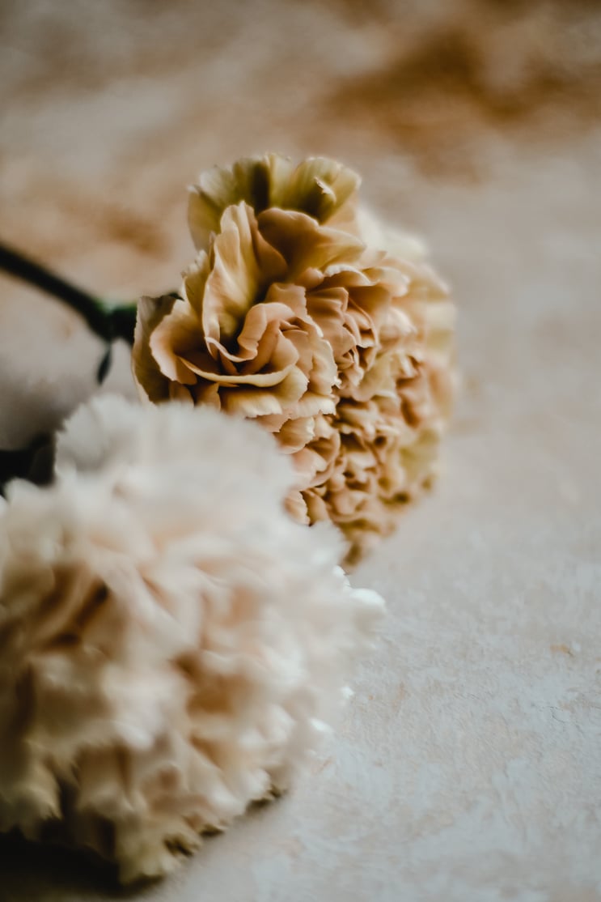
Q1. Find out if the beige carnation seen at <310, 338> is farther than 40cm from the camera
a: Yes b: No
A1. b

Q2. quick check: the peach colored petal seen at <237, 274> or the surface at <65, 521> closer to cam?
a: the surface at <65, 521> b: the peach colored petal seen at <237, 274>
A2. a

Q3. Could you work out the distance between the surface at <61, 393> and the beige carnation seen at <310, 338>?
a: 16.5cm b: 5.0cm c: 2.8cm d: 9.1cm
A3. d

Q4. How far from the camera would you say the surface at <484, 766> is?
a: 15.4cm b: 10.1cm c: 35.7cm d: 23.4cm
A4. d

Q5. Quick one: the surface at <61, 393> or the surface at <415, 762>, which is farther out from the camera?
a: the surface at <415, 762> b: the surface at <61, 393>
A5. b

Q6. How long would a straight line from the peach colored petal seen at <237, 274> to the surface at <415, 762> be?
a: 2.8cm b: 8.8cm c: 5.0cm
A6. b

